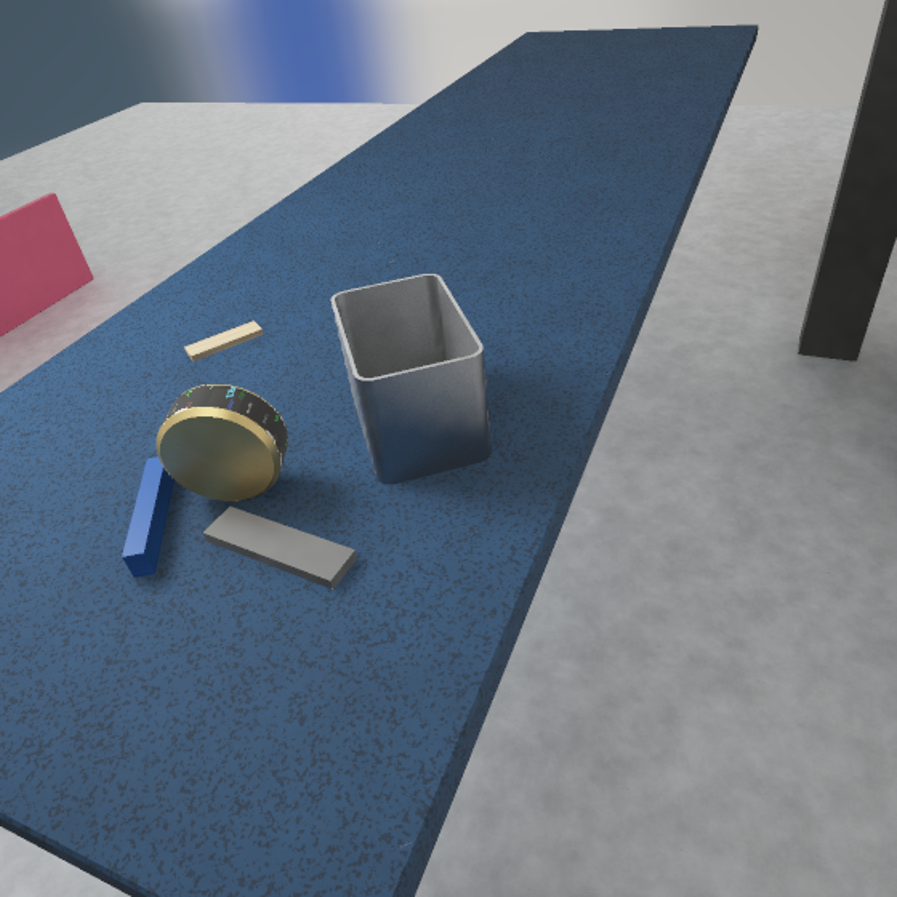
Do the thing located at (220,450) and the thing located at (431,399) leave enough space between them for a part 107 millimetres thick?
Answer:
No
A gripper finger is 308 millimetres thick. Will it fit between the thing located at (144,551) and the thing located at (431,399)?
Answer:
No
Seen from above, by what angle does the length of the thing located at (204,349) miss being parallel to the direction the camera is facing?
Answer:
61°
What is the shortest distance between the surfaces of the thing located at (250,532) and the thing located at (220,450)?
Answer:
10 millimetres
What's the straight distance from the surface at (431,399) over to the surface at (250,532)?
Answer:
152 millimetres
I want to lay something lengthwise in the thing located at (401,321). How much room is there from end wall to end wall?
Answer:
128 millimetres
